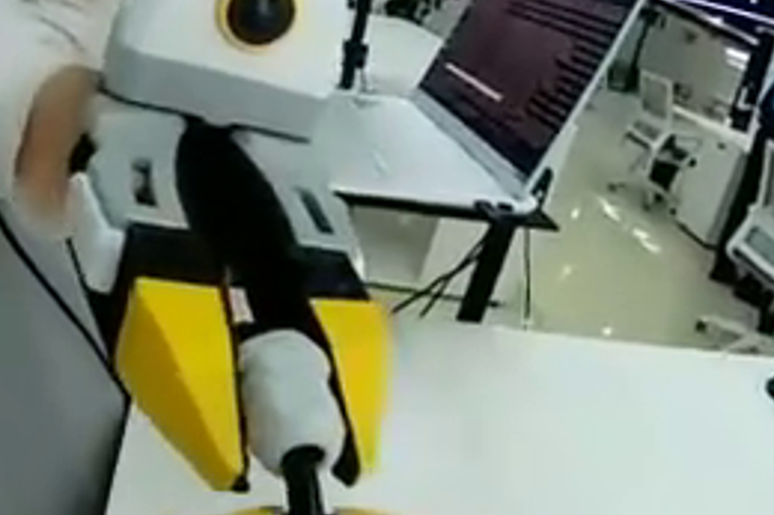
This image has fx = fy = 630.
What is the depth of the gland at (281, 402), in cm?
13.7
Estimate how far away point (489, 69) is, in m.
0.710
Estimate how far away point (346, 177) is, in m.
0.570
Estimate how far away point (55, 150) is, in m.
0.250
